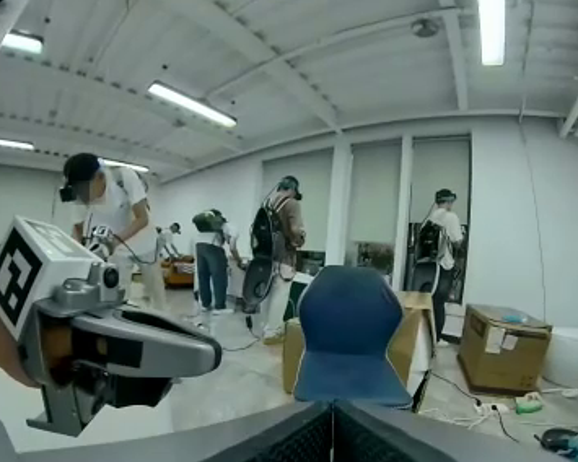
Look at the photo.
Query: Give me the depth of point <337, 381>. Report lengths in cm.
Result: I'd say 76 cm.
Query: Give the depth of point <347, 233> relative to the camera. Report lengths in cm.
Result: About 342 cm from the camera.
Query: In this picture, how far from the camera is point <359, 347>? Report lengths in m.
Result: The camera is 0.95 m from point <359, 347>.
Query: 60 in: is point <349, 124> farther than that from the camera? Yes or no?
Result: yes
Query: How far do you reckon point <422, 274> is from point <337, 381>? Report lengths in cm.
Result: 193 cm or so.
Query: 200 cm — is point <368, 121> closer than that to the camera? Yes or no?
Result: no
